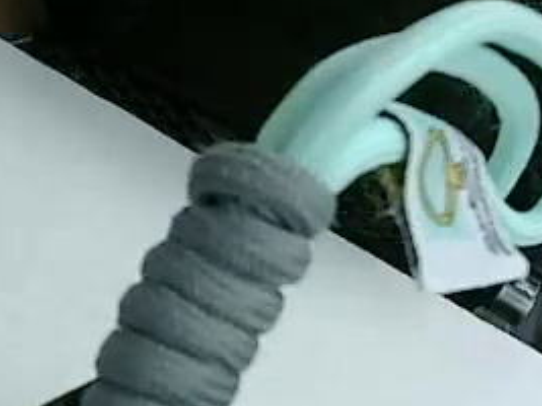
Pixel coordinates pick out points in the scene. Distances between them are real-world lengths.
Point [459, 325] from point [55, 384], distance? approx. 23.6 cm
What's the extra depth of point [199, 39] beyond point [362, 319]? approx. 18.0 cm
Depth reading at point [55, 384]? approx. 39.6 cm
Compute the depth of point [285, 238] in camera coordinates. approx. 11.9 cm
